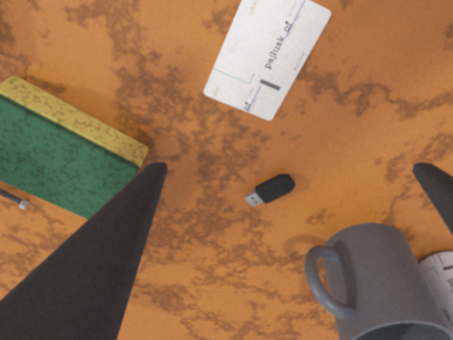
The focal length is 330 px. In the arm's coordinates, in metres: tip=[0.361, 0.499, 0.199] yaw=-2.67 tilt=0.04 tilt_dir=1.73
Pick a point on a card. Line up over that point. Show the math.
Card: at (265, 47)
Where the gripper would land: (268, 42)
Gap right in the image ~ -0.002 m
Gap up in the image ~ -0.004 m
Image right, in the arm's axes = (cos(yaw), sin(yaw)) = (cos(-2.67), sin(-2.67)) = (-0.891, -0.454)
Image up, in the arm's axes = (-sin(yaw), cos(yaw)) = (0.454, -0.891)
Move = gap right * image right + gap up * image up = -0.002 * (-0.891, -0.454) + (-0.004) * (0.454, -0.891) = (0.000, 0.004) m
New position = tip + move = (0.361, 0.499) + (0.000, 0.004) = (0.361, 0.503) m
Length of the move = sqrt(0.000**2 + 0.004**2) = 0.004 m
Already lined up (within 0.02 m)? 0.004 < 0.02, so yes
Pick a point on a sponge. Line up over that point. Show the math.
Sponge: at (61, 150)
Where the gripper would land: (268, 42)
Gap right in the image ~ -0.139 m
Gap up in the image ~ -0.066 m
Image right, in the arm's axes = (cos(yaw), sin(yaw)) = (cos(-2.67), sin(-2.67)) = (-0.891, -0.454)
Image up, in the arm's axes = (-sin(yaw), cos(yaw)) = (0.454, -0.891)
Move = gap right * image right + gap up * image up = -0.139 * (-0.891, -0.454) + (-0.066) * (0.454, -0.891) = (0.094, 0.122) m
New position = tip + move = (0.361, 0.499) + (0.094, 0.122) = (0.455, 0.621) m
Length of the move = sqrt(0.094**2 + 0.122**2) = 0.154 m
Already lined up (within 0.02 m)? 0.154 >= 0.02, so no
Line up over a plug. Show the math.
Plug: at (270, 190)
Where the gripper would land: (268, 42)
Gap right in the image ~ 0.006 m
Gap up in the image ~ -0.119 m
Image right, in the arm's axes = (cos(yaw), sin(yaw)) = (cos(-2.67), sin(-2.67)) = (-0.891, -0.454)
Image up, in the arm's axes = (-sin(yaw), cos(yaw)) = (0.454, -0.891)
Move = gap right * image right + gap up * image up = 0.006 * (-0.891, -0.454) + (-0.119) * (0.454, -0.891) = (-0.059, 0.103) m
New position = tip + move = (0.361, 0.499) + (-0.059, 0.103) = (0.302, 0.602) m
Length of the move = sqrt((-0.059)**2 + 0.103**2) = 0.119 m
Already lined up (within 0.02 m)? 0.119 >= 0.02, so no
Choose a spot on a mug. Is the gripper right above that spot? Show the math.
Mug: at (379, 299)
Where the gripper would land: (268, 42)
Gap right in the image ~ 0.084 m
Gap up in the image ~ -0.167 m
Image right, in the arm's axes = (cos(yaw), sin(yaw)) = (cos(-2.67), sin(-2.67)) = (-0.891, -0.454)
Image up, in the arm's axes = (-sin(yaw), cos(yaw)) = (0.454, -0.891)
Move = gap right * image right + gap up * image up = 0.084 * (-0.891, -0.454) + (-0.167) * (0.454, -0.891) = (-0.151, 0.111) m
New position = tip + move = (0.361, 0.499) + (-0.151, 0.111) = (0.210, 0.610) m
Length of the move = sqrt((-0.151)**2 + 0.111**2) = 0.187 m
Lined up (within 0.02 m)? 0.187 >= 0.02, so no
